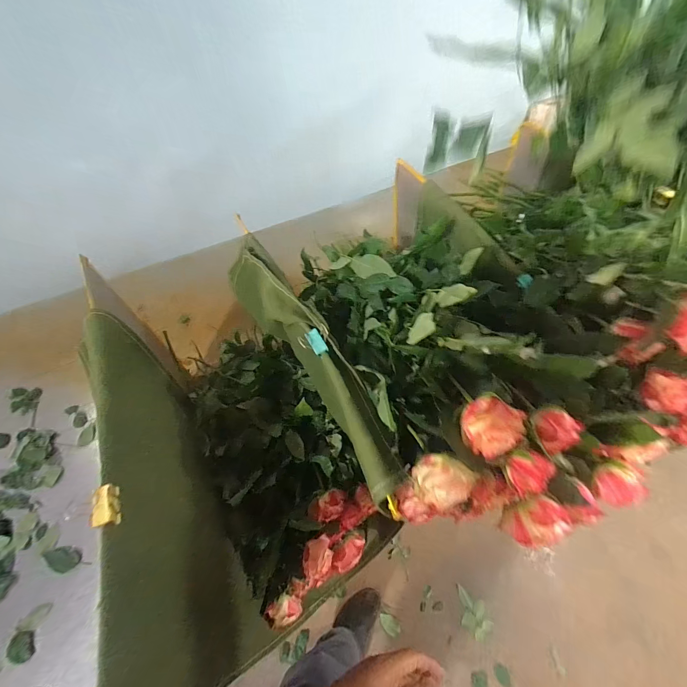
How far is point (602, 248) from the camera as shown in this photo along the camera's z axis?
396 millimetres

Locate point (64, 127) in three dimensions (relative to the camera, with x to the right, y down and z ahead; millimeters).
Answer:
(-446, -346, 511)

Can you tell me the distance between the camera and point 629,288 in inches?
14.70

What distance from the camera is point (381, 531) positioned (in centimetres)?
60.3

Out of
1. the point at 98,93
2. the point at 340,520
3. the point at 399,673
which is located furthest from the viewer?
the point at 98,93

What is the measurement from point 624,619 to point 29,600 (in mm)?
1621

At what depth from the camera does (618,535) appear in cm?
115.7

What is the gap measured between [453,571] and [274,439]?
0.998m

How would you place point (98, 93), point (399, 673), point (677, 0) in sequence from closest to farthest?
point (677, 0) → point (399, 673) → point (98, 93)

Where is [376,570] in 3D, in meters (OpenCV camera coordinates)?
(0.119, 0.817, 1.146)

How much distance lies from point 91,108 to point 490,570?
1.664 meters

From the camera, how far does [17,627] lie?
20.44 inches

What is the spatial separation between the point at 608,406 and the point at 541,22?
1.637 ft

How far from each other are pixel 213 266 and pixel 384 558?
3.865 ft

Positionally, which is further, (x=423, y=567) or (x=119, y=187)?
(x=423, y=567)

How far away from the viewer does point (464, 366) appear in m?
0.345

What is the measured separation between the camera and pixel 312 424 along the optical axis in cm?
57.6

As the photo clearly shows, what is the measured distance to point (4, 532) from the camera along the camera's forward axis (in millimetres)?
618

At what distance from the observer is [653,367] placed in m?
0.342

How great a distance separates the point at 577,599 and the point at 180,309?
1.598m

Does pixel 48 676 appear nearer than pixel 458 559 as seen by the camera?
Yes

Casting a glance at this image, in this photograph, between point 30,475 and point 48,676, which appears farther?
point 30,475

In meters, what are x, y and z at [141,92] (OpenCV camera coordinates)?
(-0.425, -0.528, 0.669)
